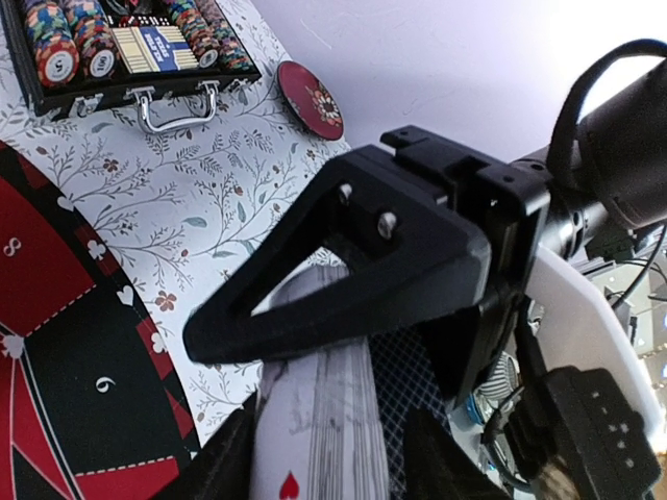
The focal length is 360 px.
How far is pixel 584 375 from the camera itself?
0.072 metres

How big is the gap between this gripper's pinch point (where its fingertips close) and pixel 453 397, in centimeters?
5.5

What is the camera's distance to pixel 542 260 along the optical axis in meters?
0.098

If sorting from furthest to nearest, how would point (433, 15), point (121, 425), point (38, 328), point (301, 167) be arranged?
1. point (433, 15)
2. point (301, 167)
3. point (121, 425)
4. point (38, 328)

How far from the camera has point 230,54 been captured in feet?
1.229

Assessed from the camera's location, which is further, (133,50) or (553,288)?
(133,50)

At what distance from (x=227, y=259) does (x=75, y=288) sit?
149mm

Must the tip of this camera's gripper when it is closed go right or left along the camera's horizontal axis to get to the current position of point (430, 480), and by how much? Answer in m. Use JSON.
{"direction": "right", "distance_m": 0.022}

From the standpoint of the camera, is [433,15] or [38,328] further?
[433,15]

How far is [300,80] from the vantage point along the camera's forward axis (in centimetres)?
55.3

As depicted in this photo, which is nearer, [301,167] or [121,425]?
[121,425]

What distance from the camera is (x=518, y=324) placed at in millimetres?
111

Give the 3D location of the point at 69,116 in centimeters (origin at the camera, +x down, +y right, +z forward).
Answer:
(-10.4, -21.1, 22.0)

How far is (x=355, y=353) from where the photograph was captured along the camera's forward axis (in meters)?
0.086

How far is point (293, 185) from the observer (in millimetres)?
452

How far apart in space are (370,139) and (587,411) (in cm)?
66.2

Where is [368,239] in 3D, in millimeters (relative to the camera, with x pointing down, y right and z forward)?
(-2, 11, 103)

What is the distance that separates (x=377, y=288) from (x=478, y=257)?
0.025m

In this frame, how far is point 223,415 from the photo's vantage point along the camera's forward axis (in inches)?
10.13

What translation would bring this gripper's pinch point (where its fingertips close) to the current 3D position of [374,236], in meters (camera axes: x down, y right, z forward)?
(-0.054, 0.012, 0.006)

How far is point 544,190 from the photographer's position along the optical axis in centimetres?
8.5

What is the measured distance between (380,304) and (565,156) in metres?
0.109

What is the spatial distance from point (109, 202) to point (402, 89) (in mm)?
548

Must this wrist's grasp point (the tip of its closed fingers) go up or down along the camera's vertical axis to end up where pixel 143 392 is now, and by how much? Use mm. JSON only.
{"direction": "down", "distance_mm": 51}

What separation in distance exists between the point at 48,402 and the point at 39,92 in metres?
0.213

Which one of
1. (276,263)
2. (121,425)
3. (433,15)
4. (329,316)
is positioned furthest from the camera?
(433,15)

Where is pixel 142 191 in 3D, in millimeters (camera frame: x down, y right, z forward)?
(-46, -160, 271)
